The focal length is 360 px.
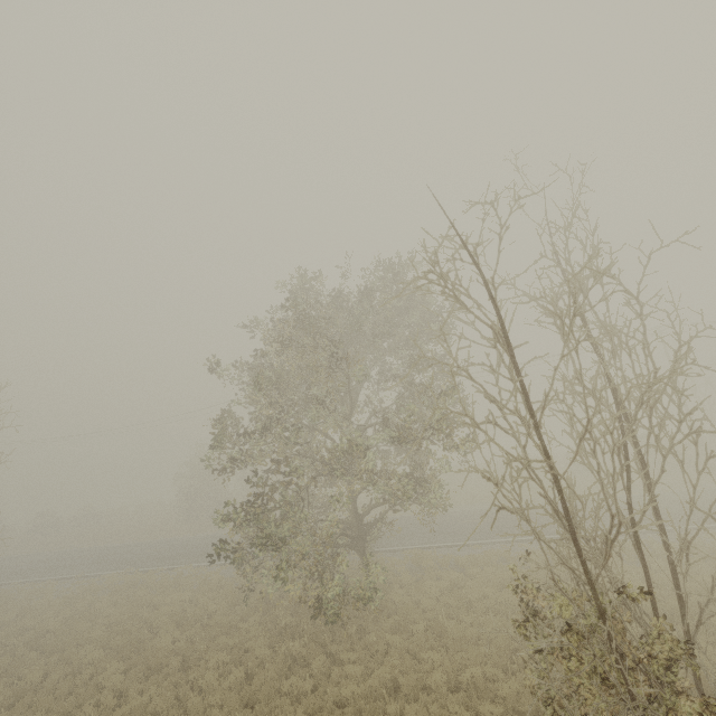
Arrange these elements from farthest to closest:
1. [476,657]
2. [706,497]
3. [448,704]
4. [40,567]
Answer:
[40,567], [706,497], [476,657], [448,704]

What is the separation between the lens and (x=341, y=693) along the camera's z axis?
9.50m

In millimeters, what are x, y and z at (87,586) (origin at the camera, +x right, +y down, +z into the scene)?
(-15424, 13061, 20438)

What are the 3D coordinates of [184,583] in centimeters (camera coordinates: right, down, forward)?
(-937, 1214, 1928)

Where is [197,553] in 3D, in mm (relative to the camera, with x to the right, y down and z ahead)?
(-10994, 13369, 24516)

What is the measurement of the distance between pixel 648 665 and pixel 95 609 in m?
22.9

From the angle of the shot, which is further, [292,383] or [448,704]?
[292,383]

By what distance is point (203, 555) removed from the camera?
23.9 metres

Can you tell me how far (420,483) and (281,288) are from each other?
974 centimetres

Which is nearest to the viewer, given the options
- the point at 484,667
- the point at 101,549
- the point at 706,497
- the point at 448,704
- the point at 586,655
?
the point at 586,655

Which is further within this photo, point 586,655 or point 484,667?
point 484,667

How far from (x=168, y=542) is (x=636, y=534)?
108 feet

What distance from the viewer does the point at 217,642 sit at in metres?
13.2

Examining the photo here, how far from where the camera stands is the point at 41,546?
34188 mm

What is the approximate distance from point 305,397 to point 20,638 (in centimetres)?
1692

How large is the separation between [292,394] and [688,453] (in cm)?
3127

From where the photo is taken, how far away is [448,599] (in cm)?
1354

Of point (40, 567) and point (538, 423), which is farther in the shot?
point (40, 567)

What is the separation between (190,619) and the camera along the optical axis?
15.5 m

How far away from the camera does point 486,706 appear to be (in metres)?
8.29

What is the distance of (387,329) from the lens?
1482cm

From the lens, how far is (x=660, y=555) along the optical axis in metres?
15.2
